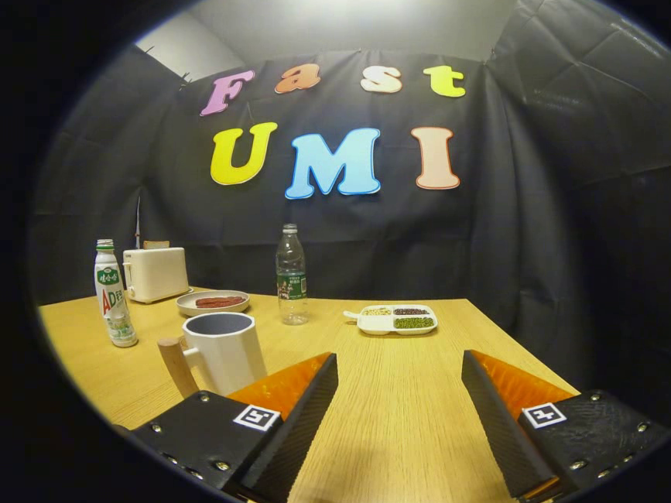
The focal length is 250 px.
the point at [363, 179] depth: 849 mm
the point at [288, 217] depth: 904 mm
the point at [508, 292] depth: 636 mm
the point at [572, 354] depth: 403 mm
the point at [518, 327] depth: 598 mm
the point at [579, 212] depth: 405 mm
